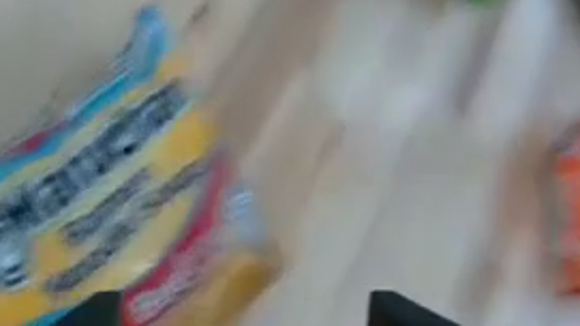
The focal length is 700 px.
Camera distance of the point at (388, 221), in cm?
The point at (388, 221) sits about 39.5 centimetres away.
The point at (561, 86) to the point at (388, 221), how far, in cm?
Around 25.2 centimetres, point to point.
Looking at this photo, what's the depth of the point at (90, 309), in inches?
Looks like 3.7 inches.
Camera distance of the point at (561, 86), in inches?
Roughly 22.6 inches.
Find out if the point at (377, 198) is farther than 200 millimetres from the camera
yes
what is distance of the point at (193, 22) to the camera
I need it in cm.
Somewhere near 30.3 centimetres.
